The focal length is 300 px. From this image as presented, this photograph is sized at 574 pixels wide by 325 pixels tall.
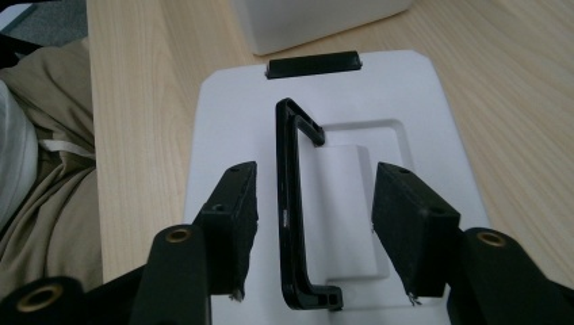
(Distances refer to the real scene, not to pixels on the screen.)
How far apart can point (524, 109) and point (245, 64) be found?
0.224 metres

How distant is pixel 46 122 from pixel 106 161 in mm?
213

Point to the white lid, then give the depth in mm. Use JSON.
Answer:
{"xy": [222, 122], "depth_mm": 205}

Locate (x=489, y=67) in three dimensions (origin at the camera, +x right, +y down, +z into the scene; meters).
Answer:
(0.165, -0.078, 0.238)

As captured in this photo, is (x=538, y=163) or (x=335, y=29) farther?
(x=335, y=29)

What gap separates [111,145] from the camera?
0.790 ft

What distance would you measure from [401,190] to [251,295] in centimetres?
11.0

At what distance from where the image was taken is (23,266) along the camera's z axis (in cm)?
28.6

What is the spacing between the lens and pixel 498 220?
0.613 ft

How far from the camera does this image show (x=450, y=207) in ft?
0.233

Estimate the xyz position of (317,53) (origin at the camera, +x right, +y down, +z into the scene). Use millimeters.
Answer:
(27, -97, 260)

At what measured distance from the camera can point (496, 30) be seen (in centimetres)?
25.3

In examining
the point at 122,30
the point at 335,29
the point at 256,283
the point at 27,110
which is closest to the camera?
the point at 256,283

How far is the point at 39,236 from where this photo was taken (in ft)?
0.985

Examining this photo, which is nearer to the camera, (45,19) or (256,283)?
(256,283)

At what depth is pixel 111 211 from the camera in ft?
0.706

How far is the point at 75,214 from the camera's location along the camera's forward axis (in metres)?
0.314

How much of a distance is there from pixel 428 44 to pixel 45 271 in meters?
0.423
